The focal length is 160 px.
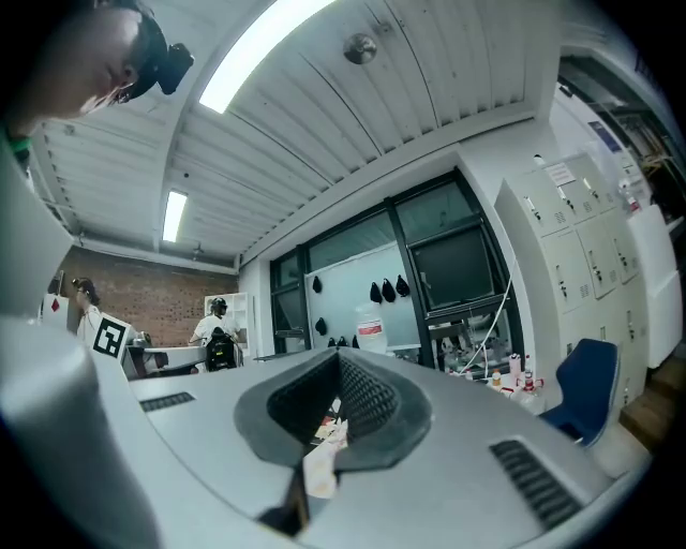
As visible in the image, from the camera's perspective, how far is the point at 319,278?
258.6 cm

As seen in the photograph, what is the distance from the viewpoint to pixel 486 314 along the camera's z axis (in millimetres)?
1221

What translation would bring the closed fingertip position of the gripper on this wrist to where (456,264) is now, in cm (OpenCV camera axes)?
(126.1, -12.3, 143.0)

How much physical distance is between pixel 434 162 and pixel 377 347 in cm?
200.8

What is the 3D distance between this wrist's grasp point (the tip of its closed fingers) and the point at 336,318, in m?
2.271

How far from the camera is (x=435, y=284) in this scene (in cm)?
166.6

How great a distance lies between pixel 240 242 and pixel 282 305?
1583mm

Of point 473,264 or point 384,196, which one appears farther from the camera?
point 384,196

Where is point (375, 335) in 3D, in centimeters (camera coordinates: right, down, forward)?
(29.9, 54.2, 129.6)

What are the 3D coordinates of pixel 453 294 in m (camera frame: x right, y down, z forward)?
(1.246, 0.258, 1.556)

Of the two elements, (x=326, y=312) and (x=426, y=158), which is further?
(x=326, y=312)

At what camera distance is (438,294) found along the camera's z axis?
1.647 metres

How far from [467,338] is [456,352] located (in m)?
0.218

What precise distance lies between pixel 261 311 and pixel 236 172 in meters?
2.437

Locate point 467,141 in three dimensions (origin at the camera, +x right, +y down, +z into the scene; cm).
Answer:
(138.2, -140.7, 119.4)

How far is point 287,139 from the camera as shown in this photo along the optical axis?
53.04 inches

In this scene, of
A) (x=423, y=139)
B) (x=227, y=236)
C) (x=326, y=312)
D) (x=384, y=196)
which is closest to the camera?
(x=423, y=139)

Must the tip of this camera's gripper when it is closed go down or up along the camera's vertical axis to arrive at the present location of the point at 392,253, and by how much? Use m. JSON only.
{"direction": "up", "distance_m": 0.266}

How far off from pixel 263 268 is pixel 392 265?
2.622m

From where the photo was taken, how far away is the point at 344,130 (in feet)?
4.422

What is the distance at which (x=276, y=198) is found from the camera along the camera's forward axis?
2.139 metres

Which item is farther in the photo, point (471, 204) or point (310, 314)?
point (310, 314)

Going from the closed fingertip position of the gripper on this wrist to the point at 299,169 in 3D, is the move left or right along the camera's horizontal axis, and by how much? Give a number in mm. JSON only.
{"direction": "left", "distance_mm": 484}

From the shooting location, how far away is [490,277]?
1335 millimetres

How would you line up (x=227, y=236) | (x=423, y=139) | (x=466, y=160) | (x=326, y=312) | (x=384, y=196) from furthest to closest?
(x=227, y=236)
(x=326, y=312)
(x=384, y=196)
(x=423, y=139)
(x=466, y=160)

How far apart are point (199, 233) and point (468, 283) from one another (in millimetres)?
4182

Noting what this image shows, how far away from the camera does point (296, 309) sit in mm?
2833
